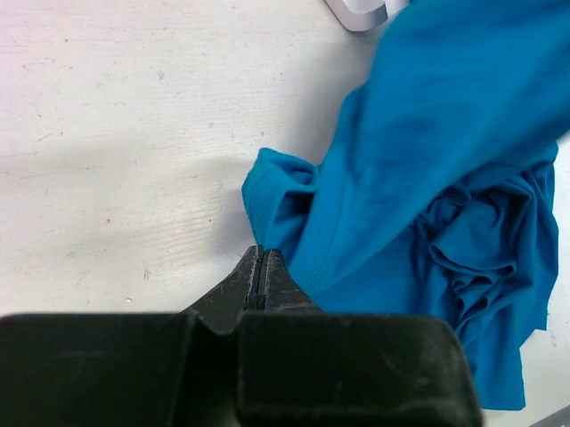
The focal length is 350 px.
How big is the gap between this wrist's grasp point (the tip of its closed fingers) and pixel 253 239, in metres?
0.116

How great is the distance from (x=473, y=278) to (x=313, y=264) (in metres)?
0.167

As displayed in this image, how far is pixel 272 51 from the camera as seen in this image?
301mm

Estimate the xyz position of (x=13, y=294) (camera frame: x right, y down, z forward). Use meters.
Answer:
(-0.165, 0.048, 0.216)

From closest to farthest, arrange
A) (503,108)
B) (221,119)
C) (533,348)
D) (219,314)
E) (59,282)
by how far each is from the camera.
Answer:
(219,314) < (503,108) < (59,282) < (221,119) < (533,348)

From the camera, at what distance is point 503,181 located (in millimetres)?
266

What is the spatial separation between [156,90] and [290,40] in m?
0.127

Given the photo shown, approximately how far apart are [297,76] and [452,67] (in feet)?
0.440

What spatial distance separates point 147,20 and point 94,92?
0.248ft

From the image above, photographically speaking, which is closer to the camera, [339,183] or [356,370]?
[356,370]

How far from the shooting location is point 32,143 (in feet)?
0.772

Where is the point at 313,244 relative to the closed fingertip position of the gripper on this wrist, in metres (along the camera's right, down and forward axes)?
(0.023, -0.003, 0.028)

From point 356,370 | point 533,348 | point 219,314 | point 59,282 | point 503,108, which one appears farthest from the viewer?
point 533,348

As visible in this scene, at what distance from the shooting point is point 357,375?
31mm

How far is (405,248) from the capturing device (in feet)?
0.910

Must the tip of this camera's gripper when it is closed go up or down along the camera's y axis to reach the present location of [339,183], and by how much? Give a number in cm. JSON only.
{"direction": "up", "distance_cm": 3.6}

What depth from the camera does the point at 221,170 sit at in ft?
0.879

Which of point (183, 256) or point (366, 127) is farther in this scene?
point (183, 256)

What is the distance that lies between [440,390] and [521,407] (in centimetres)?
32.4

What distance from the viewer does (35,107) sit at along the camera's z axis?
0.240 m

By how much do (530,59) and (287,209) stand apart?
6.58 inches

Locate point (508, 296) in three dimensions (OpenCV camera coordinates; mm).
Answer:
(179, 62, 270)

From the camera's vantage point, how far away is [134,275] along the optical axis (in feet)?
0.778

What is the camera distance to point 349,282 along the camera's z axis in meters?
0.258

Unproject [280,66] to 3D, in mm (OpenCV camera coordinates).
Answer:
(2, -130, 300)

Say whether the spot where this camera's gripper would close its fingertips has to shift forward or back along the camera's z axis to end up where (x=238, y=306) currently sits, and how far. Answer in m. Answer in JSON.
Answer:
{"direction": "back", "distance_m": 0.064}
